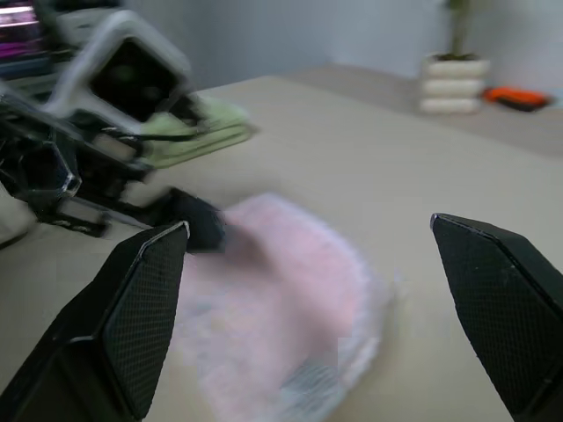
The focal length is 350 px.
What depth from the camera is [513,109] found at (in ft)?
1.803

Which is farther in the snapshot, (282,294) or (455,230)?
(282,294)

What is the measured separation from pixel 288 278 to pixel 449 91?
1.481 ft

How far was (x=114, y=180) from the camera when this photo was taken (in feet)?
0.592

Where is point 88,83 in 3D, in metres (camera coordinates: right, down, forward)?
(-0.101, -0.068, 0.184)

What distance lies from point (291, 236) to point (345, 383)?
97 millimetres

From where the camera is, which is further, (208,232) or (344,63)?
(344,63)

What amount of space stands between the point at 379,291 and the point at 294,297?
6.1cm

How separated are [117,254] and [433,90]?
57.2 centimetres

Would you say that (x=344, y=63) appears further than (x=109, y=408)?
Yes

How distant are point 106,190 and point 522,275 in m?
0.179

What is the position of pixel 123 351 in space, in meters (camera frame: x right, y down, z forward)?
(-0.027, 0.025, 0.061)

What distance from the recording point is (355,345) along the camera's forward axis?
7.86 inches

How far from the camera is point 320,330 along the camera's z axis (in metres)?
0.213

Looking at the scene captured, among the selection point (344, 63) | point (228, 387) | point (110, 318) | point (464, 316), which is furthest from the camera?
point (344, 63)

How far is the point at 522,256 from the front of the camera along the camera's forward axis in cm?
6.8

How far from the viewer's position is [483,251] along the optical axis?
76mm

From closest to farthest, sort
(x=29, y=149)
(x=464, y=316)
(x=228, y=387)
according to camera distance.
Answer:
1. (x=464, y=316)
2. (x=29, y=149)
3. (x=228, y=387)

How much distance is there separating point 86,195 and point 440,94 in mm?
532

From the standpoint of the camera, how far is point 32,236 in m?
0.336

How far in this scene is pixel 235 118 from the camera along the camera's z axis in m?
0.488

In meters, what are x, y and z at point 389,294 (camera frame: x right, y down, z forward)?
(0.078, 0.058, 0.241)

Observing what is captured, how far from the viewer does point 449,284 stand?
0.090 m
